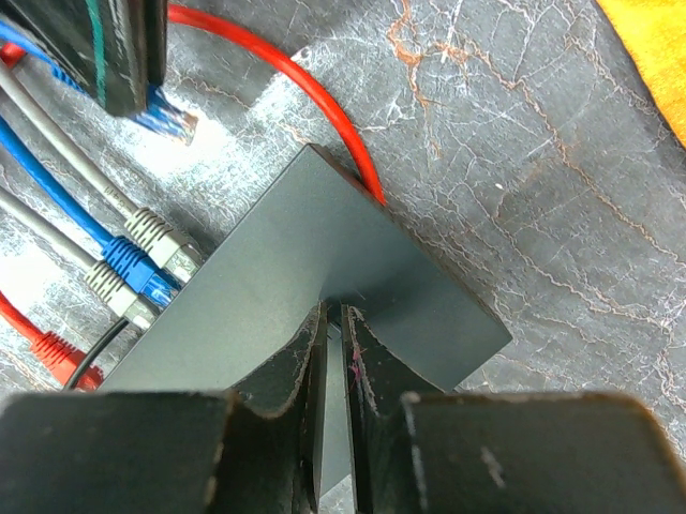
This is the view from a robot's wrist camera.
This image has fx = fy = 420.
For alignment with the red plug at 58,356, the direction of travel is left.
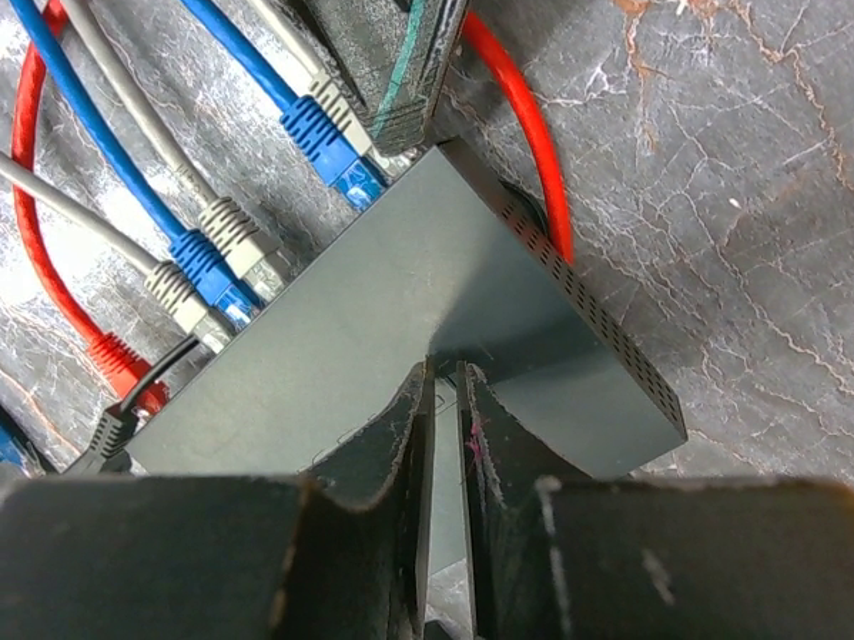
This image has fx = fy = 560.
For alignment with the red plug, the direction of travel is left.
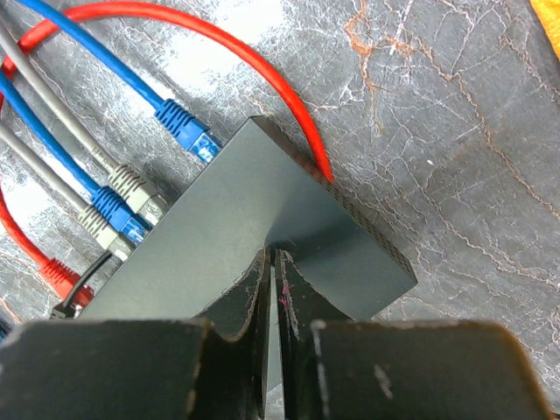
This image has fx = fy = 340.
For alignment with the red plug, the direction of travel is left.
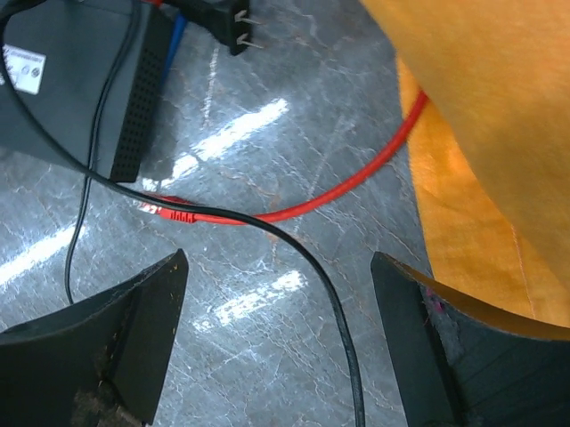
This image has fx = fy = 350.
For alignment with the black plug, the direction of travel is left.
